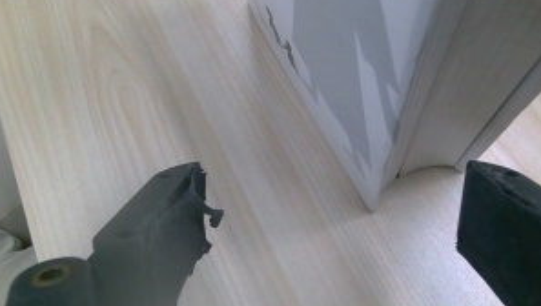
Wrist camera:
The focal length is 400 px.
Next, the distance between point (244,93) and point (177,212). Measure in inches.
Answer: 5.7
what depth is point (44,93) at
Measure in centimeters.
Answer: 24.3
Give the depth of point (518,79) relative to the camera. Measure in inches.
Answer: 4.2
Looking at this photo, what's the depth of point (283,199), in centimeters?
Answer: 19.6
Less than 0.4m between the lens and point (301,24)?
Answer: yes
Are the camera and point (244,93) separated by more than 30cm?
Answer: no
